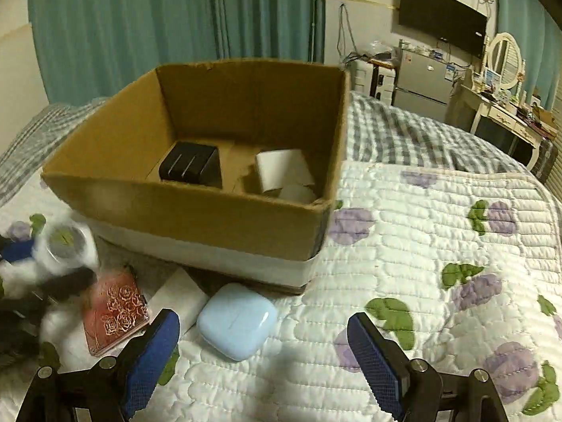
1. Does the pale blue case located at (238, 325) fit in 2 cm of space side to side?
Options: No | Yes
No
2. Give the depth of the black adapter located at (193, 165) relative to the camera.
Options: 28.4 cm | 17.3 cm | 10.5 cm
17.3 cm
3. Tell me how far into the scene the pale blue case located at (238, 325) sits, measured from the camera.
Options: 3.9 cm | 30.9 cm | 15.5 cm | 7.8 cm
15.5 cm
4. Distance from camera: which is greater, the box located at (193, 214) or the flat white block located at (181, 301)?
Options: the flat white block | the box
the flat white block
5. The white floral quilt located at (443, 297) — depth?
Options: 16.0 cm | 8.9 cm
16.0 cm
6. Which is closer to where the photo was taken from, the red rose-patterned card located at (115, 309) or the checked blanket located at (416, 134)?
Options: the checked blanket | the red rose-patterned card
the red rose-patterned card
